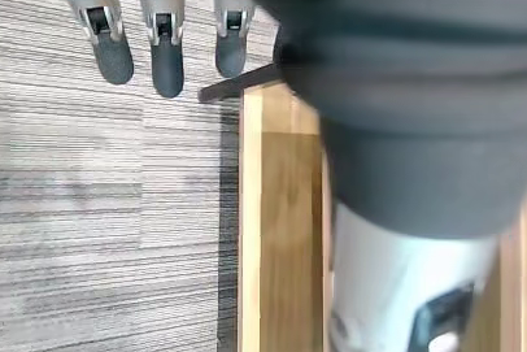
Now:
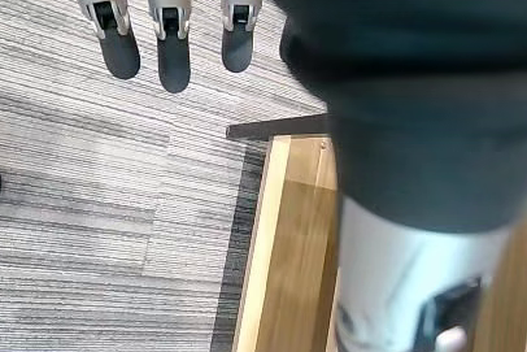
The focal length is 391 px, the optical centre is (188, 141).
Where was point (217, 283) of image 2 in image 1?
[214, 243]
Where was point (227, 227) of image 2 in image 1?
[215, 189]
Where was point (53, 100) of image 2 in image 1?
[18, 90]
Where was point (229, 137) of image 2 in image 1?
[201, 100]
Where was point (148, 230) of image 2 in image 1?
[138, 204]
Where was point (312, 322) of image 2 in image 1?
[309, 262]
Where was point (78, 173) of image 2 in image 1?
[58, 159]
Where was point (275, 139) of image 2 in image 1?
[246, 93]
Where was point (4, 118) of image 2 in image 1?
out of view
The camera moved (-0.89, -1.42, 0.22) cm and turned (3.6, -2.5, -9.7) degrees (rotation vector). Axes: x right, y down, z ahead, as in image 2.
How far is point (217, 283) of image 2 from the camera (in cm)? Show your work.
Same point in image 1: (214, 243)
Lens distortion: small
With the camera's turn undone = (214, 243) rotated by (-3.6, 2.5, 9.7) degrees = (212, 274)
Disparity in y = 274 - 283 = -9 px, too small to triangulate
Estimated depth: about 65.0 cm
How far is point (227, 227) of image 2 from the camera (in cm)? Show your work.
Same point in image 1: (215, 189)
Lens distortion: small
With the camera's turn undone = (215, 189) rotated by (-3.6, 2.5, 9.7) degrees = (222, 220)
Disparity in y = 220 - 227 = -7 px, too small to triangulate
Estimated depth: about 65.8 cm
